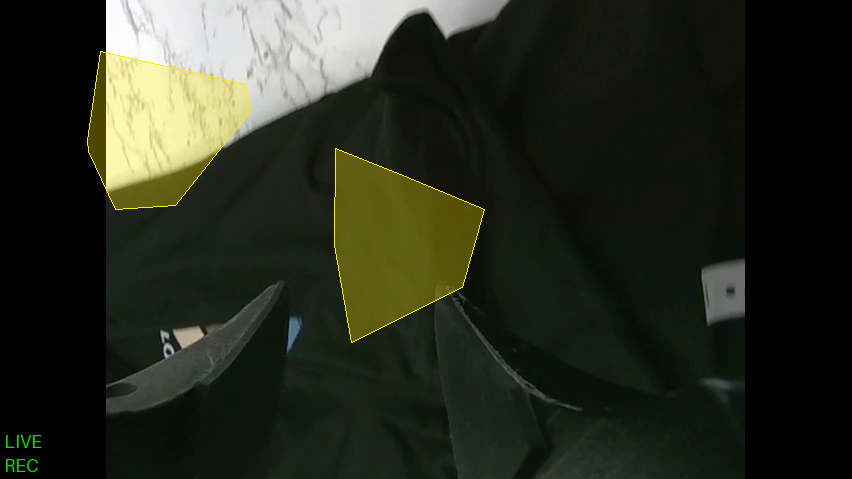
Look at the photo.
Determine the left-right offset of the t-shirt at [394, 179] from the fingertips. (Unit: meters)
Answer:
right: 0.013 m
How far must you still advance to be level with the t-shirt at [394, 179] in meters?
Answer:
0.060 m
